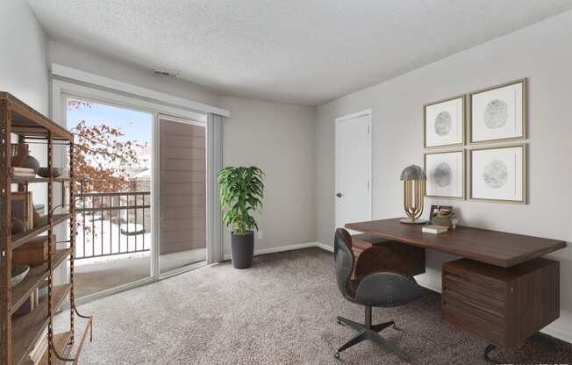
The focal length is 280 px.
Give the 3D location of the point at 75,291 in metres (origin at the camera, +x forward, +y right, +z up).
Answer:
(2.84, -2.15, -1.12)

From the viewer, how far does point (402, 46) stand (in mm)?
2621

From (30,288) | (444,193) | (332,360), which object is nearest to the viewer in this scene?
(30,288)

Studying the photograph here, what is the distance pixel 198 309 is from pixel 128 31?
8.31ft

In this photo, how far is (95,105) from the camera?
9.29 ft

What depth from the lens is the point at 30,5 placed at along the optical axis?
6.61 ft

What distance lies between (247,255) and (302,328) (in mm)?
1646

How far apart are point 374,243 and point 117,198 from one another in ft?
9.20

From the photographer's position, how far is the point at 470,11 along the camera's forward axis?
6.79ft

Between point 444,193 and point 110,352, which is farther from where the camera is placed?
point 444,193

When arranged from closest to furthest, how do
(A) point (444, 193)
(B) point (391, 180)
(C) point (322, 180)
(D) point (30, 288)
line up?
(D) point (30, 288) → (A) point (444, 193) → (B) point (391, 180) → (C) point (322, 180)

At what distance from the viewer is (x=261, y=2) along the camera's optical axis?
77.4 inches

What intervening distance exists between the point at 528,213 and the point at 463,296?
3.22 ft

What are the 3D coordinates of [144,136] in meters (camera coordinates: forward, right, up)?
(3.23, -1.64, 0.53)

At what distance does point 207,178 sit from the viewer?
391cm

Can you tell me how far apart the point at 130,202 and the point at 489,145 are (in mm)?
3765

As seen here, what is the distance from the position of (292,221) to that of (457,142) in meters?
2.77

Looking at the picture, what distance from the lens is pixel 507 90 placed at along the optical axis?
93.7 inches

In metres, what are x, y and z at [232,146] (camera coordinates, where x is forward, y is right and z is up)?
(4.19, -0.80, 0.55)

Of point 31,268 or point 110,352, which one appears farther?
point 110,352

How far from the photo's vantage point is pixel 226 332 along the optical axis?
2.24 meters

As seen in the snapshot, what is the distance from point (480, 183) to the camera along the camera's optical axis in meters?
2.58

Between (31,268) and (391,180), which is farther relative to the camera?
(391,180)
